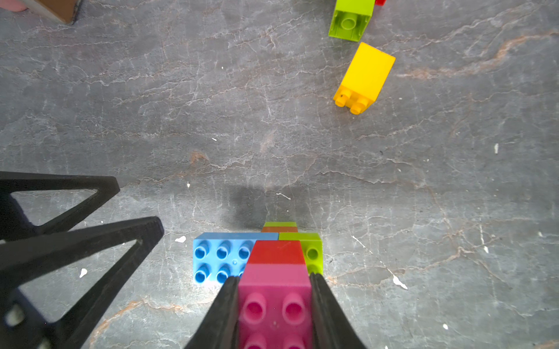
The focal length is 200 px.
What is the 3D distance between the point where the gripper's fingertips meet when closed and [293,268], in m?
0.012

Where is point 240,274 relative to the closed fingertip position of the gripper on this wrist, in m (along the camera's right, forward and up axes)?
(-0.024, 0.043, -0.016)

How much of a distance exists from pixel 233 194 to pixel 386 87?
0.607 ft

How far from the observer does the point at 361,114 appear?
0.643ft

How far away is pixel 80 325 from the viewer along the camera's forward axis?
0.312ft

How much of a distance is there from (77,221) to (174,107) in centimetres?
12.9

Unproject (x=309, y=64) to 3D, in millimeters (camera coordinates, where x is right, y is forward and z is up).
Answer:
(36, 202, 106)

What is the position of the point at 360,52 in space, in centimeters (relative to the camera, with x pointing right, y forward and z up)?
(7.4, 16.7, 9.7)

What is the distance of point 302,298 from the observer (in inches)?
3.18

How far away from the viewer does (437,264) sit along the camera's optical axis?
0.611ft

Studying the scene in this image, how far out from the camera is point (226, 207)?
20.4 centimetres

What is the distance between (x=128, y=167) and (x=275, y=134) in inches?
6.46

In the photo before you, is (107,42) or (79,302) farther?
(107,42)

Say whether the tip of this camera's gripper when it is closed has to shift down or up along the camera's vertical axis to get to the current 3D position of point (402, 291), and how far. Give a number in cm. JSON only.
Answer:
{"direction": "down", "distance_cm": 5.5}

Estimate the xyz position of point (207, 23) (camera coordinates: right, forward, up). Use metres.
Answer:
(-0.072, 0.211, 0.151)

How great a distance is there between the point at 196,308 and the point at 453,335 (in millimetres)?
250

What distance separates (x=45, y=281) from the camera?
217mm

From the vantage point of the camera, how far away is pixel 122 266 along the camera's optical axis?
0.364ft

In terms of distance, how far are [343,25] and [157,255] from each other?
288 mm

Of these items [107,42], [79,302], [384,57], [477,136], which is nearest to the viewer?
[79,302]

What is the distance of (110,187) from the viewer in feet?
0.582

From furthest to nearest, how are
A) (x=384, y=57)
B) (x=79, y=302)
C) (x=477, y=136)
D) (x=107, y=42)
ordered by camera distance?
1. (x=107, y=42)
2. (x=477, y=136)
3. (x=384, y=57)
4. (x=79, y=302)

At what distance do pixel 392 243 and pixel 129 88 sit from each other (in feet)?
1.033

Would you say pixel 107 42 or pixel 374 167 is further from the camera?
pixel 107 42

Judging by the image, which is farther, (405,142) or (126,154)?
(126,154)

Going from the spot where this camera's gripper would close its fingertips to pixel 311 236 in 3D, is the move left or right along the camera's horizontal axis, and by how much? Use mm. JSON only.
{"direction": "right", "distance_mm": 28}

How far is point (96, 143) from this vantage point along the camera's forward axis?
0.712 ft
